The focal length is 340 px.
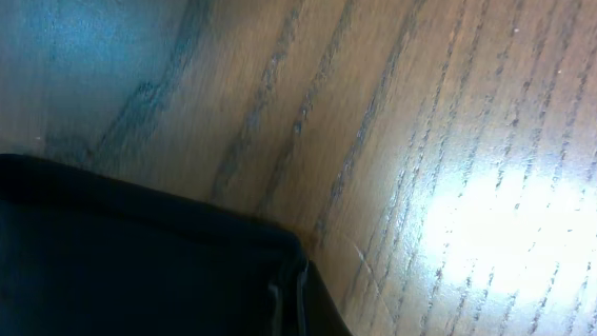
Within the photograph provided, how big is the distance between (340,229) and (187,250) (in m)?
0.042

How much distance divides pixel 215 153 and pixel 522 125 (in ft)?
0.248

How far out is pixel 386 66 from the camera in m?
0.081

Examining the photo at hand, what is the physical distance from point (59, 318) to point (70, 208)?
35mm

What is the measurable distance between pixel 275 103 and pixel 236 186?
0.079ft

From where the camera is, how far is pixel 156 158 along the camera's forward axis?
0.297 feet

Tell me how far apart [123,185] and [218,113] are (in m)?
0.034

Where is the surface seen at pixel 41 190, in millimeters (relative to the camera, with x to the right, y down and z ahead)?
(-72, 6, 94)

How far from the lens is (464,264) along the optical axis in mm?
90

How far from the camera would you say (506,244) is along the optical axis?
8.8 centimetres

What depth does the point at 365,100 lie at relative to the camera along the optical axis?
0.083m

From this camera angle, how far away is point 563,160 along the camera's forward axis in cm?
8.3

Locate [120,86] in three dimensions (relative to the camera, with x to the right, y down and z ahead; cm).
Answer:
(-4.6, -2.1, 8.7)

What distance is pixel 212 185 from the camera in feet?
0.298

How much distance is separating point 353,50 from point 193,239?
0.065 m

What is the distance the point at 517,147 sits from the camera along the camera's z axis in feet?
0.273

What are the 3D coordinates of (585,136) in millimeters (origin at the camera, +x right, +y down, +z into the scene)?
(68, -7, 82)

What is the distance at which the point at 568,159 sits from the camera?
83 millimetres
